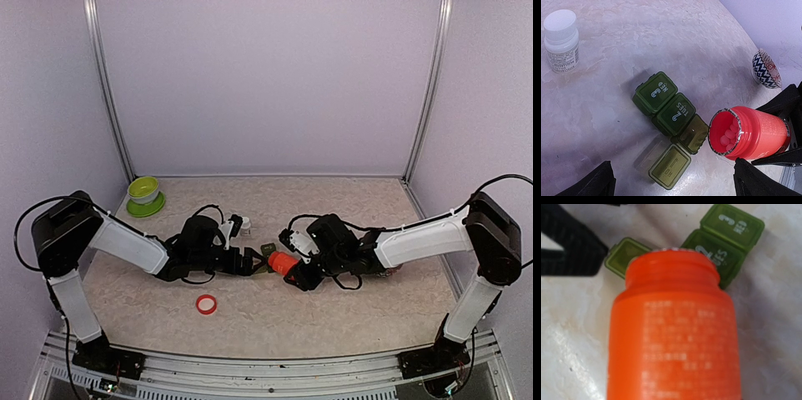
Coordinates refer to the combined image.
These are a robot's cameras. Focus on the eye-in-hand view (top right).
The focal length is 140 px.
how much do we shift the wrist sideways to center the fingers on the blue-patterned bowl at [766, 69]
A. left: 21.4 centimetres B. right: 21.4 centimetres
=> B
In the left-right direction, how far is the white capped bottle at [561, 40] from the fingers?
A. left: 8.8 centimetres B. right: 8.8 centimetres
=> A
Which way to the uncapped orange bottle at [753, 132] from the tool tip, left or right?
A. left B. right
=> B
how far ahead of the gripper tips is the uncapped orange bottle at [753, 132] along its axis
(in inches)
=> 0.7 inches.
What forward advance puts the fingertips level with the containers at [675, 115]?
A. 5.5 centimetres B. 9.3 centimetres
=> A
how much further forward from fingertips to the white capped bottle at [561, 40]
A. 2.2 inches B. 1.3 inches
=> B
